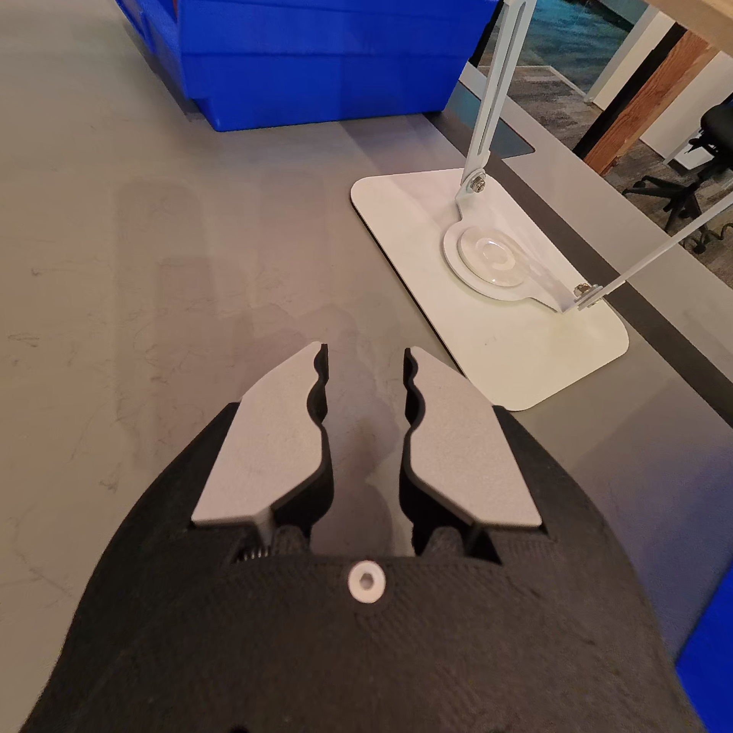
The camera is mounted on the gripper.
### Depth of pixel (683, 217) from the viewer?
approximately 87.6 in

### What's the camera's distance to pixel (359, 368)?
approximately 7.3 in

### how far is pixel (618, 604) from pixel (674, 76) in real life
approximately 107.8 in

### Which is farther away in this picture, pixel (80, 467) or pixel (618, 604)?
pixel (80, 467)

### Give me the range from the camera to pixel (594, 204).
approximately 13.8 in

